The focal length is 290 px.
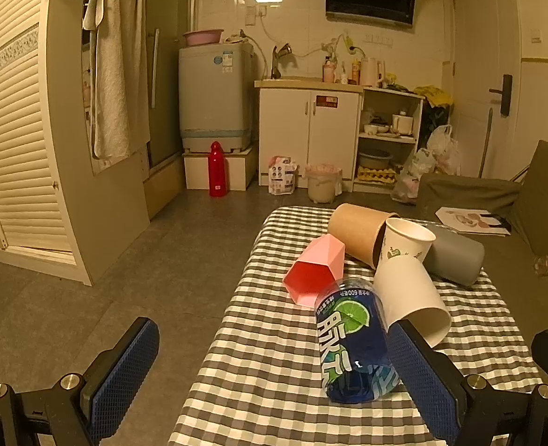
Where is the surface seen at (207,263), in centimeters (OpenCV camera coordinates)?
(-30.5, 18.6, 129.0)

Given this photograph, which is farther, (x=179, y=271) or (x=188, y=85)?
(x=188, y=85)

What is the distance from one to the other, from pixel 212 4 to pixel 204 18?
151 millimetres

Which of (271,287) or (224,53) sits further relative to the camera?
(224,53)

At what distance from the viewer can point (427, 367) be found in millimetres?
72

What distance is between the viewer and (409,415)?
197mm

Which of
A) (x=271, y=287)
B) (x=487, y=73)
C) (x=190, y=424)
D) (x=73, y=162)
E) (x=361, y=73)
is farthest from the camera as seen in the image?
(x=361, y=73)

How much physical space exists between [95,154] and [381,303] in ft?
4.09

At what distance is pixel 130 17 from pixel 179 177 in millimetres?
1231

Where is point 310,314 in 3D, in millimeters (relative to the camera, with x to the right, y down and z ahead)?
(43, 106, 322)

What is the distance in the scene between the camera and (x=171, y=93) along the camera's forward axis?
1.79m

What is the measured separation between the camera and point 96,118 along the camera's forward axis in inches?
39.95

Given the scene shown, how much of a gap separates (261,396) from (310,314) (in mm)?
123

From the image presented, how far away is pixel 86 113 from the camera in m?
0.99

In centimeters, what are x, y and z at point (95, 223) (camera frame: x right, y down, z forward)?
(-79.6, -0.8, 111.0)

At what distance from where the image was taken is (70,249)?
3.487 feet

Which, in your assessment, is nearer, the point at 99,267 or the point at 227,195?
the point at 99,267

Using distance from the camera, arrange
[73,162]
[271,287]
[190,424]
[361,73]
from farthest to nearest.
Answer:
[361,73]
[73,162]
[271,287]
[190,424]

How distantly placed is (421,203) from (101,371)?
132.2cm

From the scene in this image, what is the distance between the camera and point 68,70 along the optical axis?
78.4cm

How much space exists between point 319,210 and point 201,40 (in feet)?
6.02

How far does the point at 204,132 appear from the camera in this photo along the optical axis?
6.441 ft

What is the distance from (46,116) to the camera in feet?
2.48
